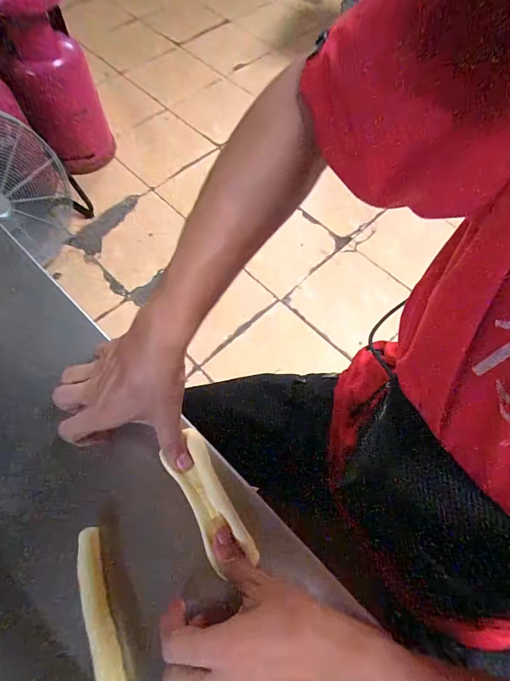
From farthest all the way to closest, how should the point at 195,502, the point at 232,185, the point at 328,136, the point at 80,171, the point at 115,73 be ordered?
the point at 115,73 > the point at 80,171 > the point at 195,502 > the point at 232,185 > the point at 328,136

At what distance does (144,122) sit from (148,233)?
2.656 feet

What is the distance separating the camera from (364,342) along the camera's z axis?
1290mm

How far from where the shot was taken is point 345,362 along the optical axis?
50.30 inches

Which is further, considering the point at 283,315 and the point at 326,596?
the point at 283,315

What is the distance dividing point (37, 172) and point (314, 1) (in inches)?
79.98

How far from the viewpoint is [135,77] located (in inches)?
74.90

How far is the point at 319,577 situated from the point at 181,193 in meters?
1.650

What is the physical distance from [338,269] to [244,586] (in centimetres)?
131.9

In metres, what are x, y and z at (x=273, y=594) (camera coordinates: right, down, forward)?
(0.014, 0.187, 0.266)

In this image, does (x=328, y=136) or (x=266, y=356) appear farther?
(x=266, y=356)

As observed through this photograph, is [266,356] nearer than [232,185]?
No

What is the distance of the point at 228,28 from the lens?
6.939 feet

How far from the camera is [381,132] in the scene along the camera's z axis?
246mm

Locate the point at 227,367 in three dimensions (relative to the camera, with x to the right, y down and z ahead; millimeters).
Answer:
(-94, 96, 1268)

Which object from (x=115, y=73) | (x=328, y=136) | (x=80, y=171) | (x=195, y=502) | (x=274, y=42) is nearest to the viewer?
(x=328, y=136)

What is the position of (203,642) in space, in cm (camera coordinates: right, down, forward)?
(-3.3, 19.5, 23.3)

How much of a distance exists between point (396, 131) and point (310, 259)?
1319 mm

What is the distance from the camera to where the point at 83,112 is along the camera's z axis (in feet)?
4.693

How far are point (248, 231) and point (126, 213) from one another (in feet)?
4.826

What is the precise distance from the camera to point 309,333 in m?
1.295

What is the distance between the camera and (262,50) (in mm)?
2162

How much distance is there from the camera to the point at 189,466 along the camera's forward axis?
0.315 m
